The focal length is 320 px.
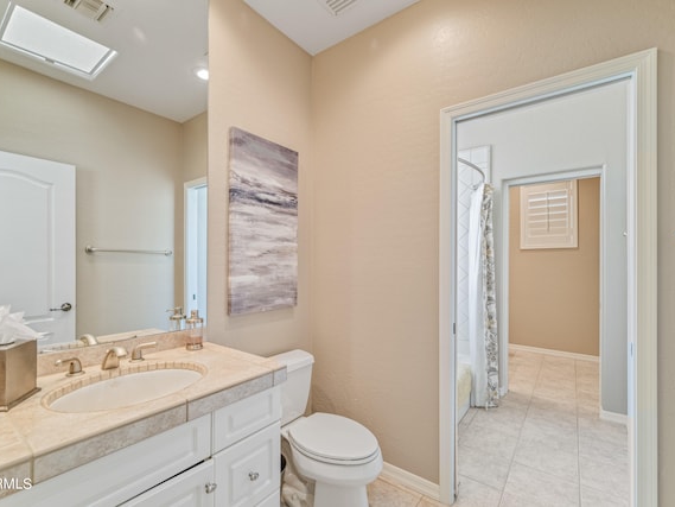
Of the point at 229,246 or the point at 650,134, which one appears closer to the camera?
the point at 650,134

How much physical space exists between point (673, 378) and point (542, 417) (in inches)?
67.6

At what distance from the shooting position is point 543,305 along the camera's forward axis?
4376 mm

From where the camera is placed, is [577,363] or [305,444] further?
[577,363]

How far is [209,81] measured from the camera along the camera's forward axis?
1.61m

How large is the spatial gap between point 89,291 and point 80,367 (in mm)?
293

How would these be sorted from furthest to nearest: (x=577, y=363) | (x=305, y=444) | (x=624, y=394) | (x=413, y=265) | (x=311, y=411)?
1. (x=577, y=363)
2. (x=624, y=394)
3. (x=311, y=411)
4. (x=413, y=265)
5. (x=305, y=444)

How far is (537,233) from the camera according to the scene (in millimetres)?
4445

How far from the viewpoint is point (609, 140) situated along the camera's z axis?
107 inches

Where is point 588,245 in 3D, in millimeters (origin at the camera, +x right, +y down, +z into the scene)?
(3145, -106, 4149)

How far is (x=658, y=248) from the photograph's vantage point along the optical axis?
1.25 meters

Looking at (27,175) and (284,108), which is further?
(284,108)

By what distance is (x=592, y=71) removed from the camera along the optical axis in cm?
135

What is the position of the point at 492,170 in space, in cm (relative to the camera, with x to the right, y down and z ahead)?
(150, -80, 316)

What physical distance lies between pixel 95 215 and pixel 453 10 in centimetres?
197

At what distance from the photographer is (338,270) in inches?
82.9

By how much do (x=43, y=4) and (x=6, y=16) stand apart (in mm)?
133

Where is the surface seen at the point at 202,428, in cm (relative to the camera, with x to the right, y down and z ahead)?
(-43, 55, 101)

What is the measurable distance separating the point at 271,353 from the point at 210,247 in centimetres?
75

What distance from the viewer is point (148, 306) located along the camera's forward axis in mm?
1444

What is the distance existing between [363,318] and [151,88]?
1637mm

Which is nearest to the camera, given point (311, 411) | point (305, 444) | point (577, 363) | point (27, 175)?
point (27, 175)

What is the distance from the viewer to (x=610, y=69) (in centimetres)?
132
